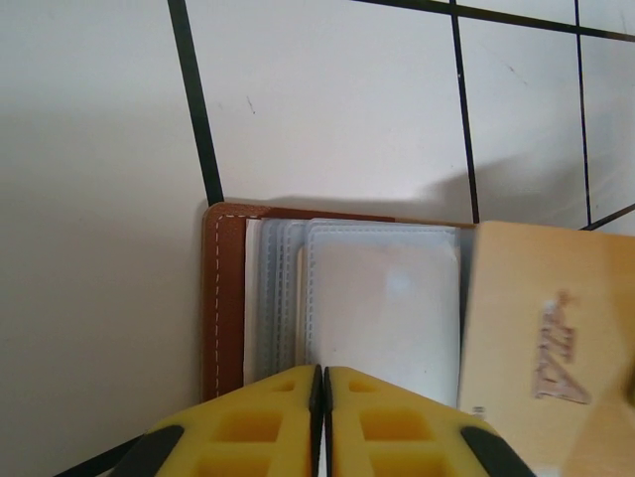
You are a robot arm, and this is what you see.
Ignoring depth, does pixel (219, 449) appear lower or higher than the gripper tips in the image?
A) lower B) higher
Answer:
A
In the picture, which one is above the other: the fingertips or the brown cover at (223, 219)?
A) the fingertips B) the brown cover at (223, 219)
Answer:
B
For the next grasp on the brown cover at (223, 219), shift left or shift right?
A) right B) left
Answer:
B
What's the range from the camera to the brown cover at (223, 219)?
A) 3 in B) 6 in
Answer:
A
